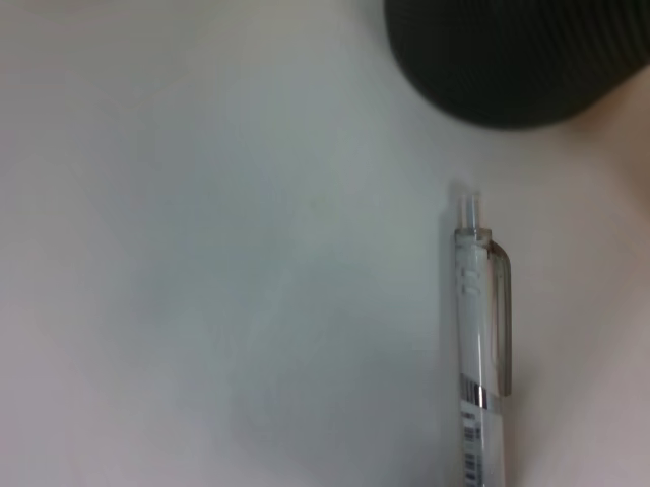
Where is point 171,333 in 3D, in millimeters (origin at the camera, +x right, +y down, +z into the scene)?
(-50, 28, 192)

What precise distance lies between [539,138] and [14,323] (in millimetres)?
173

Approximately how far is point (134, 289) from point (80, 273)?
0.058 ft

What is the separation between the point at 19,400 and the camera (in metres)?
0.193

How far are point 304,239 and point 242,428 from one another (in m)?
0.061

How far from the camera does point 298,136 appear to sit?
0.632 feet

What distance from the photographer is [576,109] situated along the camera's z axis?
17.6 centimetres

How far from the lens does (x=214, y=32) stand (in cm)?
19.5

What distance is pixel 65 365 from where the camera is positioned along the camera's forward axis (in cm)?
19.3

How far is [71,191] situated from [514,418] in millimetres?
154

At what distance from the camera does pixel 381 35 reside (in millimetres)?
193

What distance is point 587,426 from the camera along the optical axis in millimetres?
186

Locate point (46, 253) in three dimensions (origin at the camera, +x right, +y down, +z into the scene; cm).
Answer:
(-9.0, 0.3, 19.5)

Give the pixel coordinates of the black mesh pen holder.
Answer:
(508, 52)

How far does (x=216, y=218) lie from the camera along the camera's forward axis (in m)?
0.193
